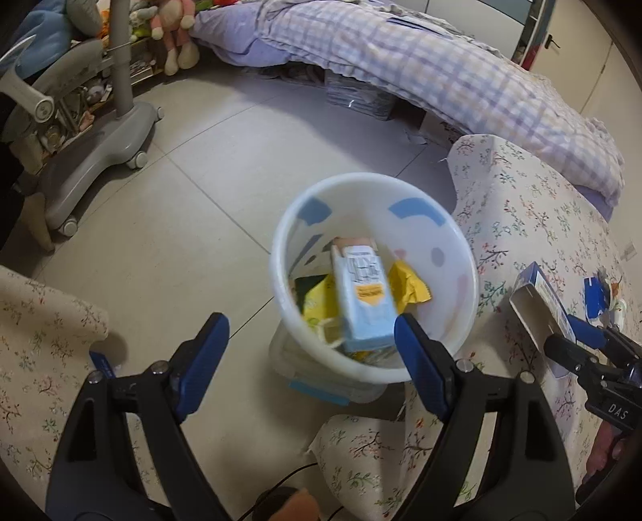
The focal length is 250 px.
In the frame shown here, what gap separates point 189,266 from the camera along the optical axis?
490 millimetres

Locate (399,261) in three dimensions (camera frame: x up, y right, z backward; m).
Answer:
(-0.012, 0.111, -0.297)

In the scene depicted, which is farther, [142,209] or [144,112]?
[144,112]

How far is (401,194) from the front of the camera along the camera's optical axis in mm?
234

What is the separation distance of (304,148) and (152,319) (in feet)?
1.99

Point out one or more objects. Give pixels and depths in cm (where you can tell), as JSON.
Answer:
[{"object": "checked cover", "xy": [441, 72], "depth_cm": 38.1}, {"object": "grey wheeled stand", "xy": [100, 140]}, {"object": "light blue milk carton", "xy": [363, 299], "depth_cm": 21.9}, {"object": "white trash bin", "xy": [377, 188], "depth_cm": 23.4}]

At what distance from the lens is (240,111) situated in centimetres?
77.6

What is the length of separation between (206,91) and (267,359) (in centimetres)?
109.3

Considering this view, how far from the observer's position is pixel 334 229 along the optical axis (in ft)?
0.95

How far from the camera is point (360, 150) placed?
0.71 metres

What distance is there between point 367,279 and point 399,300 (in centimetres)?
5.2

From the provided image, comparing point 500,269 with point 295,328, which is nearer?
point 295,328

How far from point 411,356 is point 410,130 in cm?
92.9

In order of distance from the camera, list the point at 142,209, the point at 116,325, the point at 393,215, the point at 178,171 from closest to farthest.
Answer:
1. the point at 393,215
2. the point at 116,325
3. the point at 142,209
4. the point at 178,171

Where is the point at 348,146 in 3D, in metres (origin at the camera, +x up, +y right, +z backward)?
(0.330, 0.117, -0.714)

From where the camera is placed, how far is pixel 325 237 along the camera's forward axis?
0.30m

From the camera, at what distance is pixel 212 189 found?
59.3 cm

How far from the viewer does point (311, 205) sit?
0.21 m
